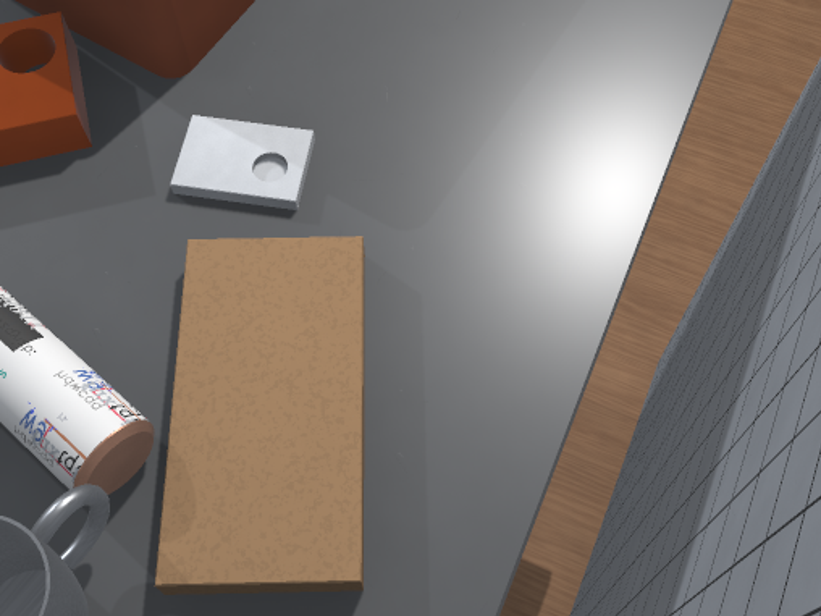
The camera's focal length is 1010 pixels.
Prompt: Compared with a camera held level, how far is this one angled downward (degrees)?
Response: About 63°

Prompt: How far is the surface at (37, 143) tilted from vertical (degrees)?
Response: About 0°

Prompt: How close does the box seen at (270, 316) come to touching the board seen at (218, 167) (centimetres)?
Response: About 3.4 centimeters

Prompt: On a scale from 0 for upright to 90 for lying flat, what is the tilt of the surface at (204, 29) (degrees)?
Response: About 0°

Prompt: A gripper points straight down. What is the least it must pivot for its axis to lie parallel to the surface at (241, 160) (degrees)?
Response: About 90°

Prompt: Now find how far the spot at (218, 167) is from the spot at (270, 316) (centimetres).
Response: About 12.0 centimeters

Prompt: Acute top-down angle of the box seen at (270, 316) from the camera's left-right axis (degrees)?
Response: About 89°

